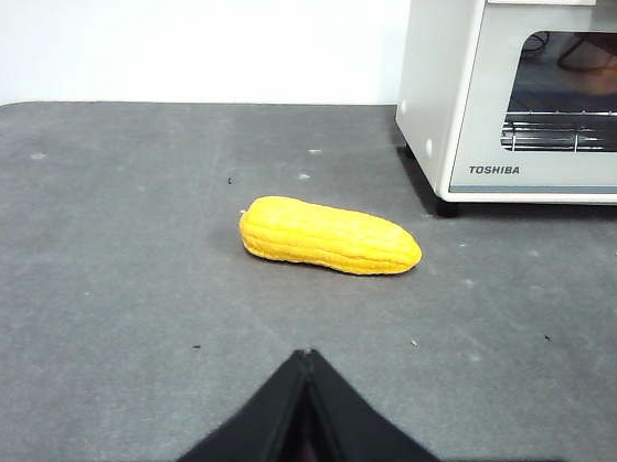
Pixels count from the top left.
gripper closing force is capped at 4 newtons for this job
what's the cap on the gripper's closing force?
the closing force is capped at 4 newtons.
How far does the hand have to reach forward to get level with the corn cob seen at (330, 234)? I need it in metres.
0.23m
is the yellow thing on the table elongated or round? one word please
elongated
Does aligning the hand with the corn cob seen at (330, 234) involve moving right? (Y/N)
Y
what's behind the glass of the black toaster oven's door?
the oven's white, with a metal rack inside
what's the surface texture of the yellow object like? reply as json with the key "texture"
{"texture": "bumpy with lengthwise ridges"}
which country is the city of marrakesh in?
it's in morocco
